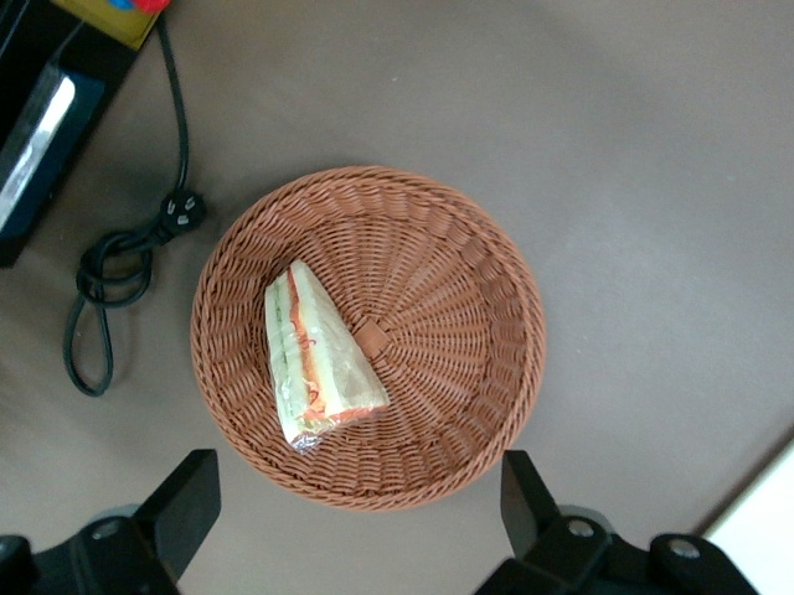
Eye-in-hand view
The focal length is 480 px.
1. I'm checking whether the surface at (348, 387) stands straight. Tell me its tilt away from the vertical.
approx. 8°
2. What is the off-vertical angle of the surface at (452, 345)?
approx. 82°
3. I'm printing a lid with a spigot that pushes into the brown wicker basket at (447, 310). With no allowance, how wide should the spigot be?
approx. 27.3 centimeters
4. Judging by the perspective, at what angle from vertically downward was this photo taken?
approx. 10°
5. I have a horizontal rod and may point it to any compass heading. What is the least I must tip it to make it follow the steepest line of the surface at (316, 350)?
approx. 47°
